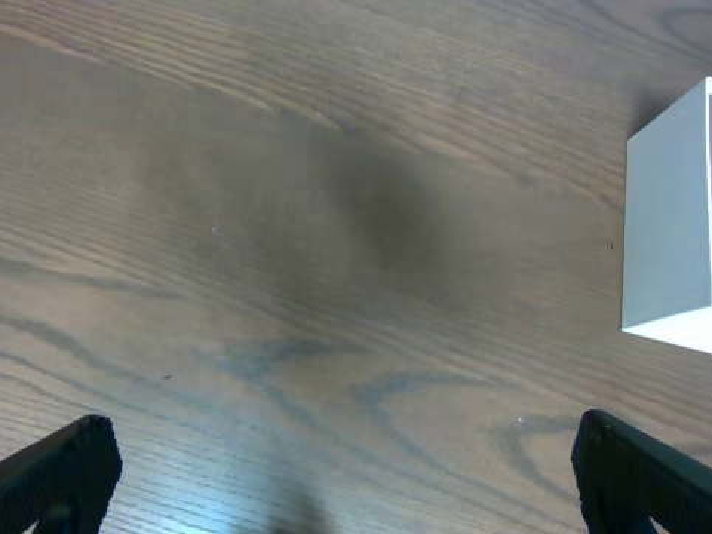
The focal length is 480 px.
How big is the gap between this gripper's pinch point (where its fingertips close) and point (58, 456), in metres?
0.047

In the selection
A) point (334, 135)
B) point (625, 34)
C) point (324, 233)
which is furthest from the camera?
point (625, 34)

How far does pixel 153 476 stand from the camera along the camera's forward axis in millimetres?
323

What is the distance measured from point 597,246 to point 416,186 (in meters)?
0.165

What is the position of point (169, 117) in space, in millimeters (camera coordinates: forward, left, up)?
(408, 161, 129)

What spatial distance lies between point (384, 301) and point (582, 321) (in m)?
0.164

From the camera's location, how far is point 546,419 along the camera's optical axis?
37.2 centimetres

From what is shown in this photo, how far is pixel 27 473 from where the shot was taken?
6.7cm

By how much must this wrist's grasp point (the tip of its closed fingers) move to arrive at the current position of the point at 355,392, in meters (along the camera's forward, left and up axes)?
(0.264, -0.004, -0.059)

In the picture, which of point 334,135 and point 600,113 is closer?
point 334,135

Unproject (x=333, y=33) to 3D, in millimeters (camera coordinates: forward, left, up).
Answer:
(459, 23, 223)

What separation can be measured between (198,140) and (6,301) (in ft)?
0.633

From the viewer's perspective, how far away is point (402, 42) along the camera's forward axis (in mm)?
466

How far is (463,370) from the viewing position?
37.5 cm

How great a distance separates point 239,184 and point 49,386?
0.206m

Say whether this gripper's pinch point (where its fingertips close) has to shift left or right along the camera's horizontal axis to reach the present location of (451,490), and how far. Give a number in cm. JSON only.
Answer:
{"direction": "right", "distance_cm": 7.3}

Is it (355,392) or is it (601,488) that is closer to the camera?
(601,488)

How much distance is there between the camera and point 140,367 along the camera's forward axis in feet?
1.126

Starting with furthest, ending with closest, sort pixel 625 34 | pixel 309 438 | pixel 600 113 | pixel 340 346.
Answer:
1. pixel 625 34
2. pixel 600 113
3. pixel 340 346
4. pixel 309 438

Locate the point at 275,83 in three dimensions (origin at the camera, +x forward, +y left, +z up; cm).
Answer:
(43.2, 7.4, 16.6)

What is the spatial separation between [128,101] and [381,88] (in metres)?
0.225

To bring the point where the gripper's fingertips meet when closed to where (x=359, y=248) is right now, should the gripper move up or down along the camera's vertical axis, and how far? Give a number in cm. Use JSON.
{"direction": "up", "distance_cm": 4.9}

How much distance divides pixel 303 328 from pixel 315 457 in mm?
93

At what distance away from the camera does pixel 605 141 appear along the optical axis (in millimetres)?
461

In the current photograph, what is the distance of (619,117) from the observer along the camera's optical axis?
0.472 meters

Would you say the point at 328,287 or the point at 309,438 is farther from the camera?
the point at 328,287

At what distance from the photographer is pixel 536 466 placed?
1.182ft
